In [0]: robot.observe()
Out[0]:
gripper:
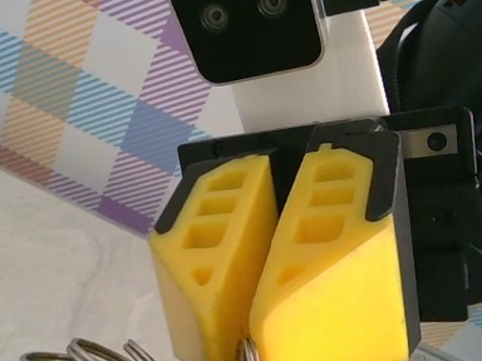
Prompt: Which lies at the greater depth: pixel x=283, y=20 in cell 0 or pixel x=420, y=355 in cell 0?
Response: Pixel x=420, y=355 in cell 0

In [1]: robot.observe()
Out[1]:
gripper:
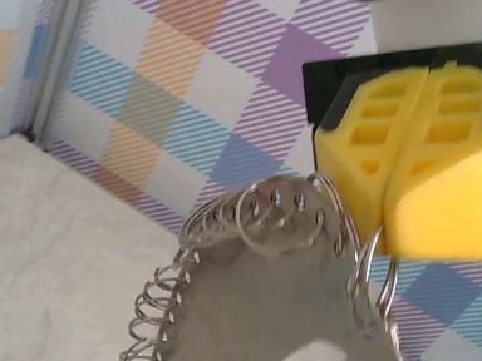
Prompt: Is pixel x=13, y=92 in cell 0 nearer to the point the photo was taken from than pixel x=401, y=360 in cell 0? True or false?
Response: False

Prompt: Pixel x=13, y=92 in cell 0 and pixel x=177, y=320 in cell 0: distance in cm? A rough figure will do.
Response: 72 cm

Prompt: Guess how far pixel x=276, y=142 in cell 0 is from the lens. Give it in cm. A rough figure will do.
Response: 16 cm

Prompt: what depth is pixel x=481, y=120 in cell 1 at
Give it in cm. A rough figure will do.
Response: 11 cm

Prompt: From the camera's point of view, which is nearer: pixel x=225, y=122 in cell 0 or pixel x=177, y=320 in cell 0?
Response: Pixel x=177, y=320 in cell 0

